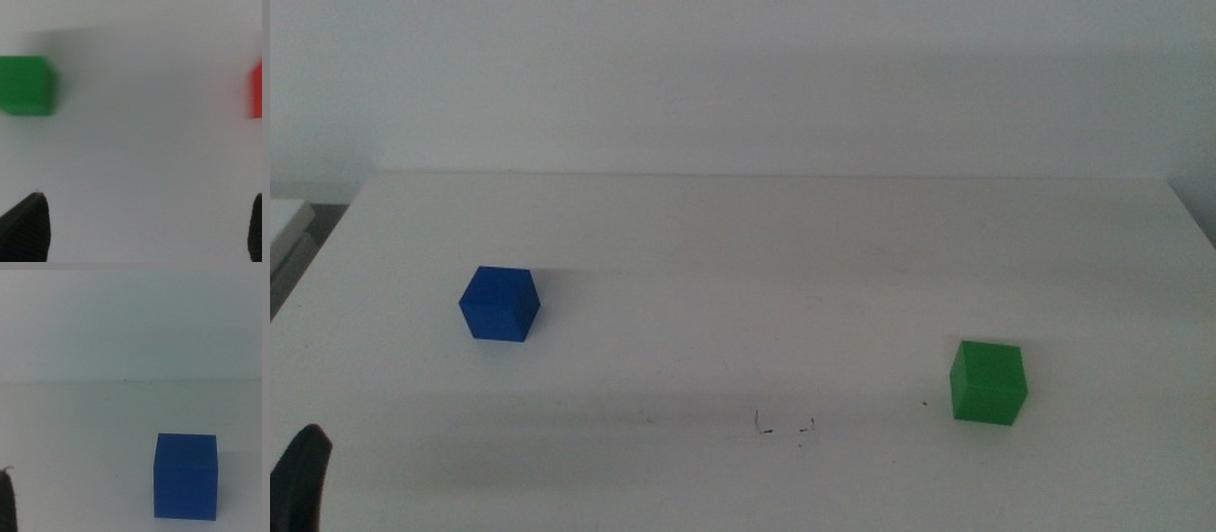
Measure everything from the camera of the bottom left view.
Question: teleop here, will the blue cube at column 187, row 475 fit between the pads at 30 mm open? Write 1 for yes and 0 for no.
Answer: 0

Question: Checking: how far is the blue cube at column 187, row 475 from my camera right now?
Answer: 38.4 cm.

